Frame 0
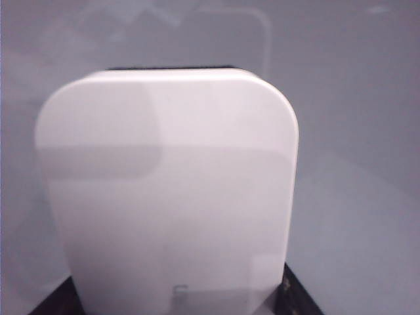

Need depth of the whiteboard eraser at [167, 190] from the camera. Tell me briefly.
The depth is 76 mm.

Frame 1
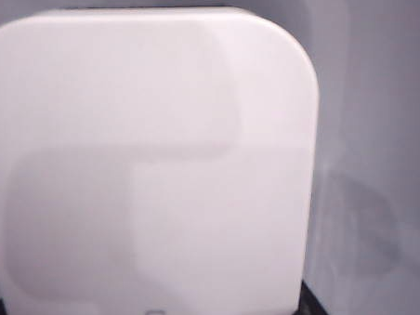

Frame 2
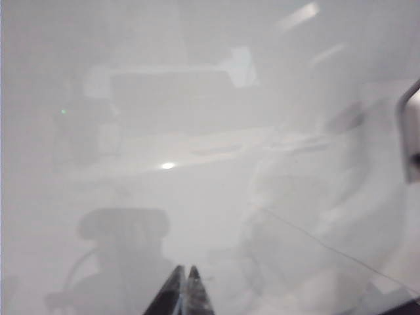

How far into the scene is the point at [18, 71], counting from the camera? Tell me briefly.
About 193 mm from the camera.

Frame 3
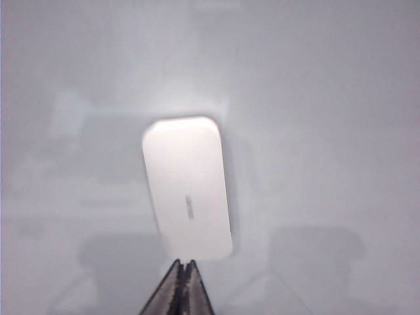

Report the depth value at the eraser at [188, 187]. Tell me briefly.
254 mm or so.

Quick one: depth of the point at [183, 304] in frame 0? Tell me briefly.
It's roughly 90 mm from the lens.

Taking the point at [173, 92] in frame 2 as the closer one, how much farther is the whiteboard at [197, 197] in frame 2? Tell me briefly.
My estimate is 45 mm.

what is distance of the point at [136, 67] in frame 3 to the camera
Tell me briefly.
I'd say 228 mm.

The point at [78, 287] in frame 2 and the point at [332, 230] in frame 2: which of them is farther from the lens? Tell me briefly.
The point at [332, 230] in frame 2 is the farther one.

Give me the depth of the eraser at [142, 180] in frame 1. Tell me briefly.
77 mm from the camera.

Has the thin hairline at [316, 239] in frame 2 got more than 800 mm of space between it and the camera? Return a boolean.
false

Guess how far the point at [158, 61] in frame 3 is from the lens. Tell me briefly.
226 mm.

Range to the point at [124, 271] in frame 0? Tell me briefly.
The point at [124, 271] in frame 0 sits about 84 mm away.

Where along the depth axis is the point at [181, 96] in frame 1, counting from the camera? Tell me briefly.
Somewhere near 71 mm.

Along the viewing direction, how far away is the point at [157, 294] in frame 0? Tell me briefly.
87 mm, roughly.

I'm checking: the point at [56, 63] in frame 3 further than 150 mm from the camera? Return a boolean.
true

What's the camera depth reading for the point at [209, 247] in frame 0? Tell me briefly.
84 mm.

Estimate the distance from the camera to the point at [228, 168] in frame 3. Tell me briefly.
Estimated at 261 mm.

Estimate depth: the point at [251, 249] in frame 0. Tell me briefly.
Somewhere near 85 mm.

